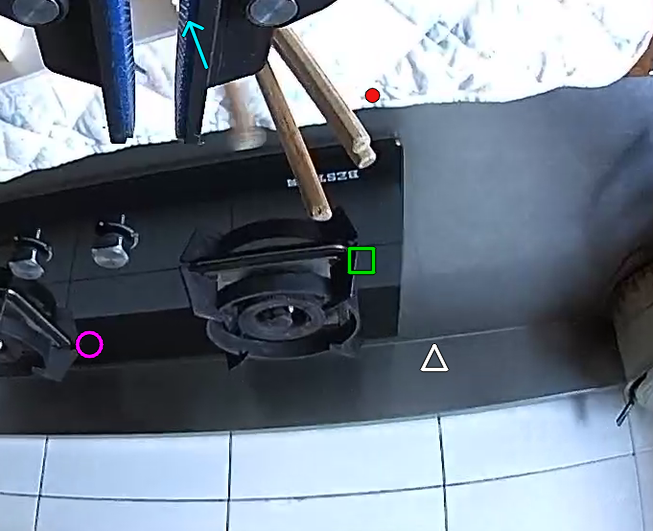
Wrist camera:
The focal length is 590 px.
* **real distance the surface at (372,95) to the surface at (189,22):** 40.2 centimeters
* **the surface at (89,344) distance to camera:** 86.1 centimeters
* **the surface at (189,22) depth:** 8.6 centimeters
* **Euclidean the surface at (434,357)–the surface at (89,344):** 54.2 centimeters
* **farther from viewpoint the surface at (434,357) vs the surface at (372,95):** the surface at (434,357)
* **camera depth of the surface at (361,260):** 71.1 centimeters
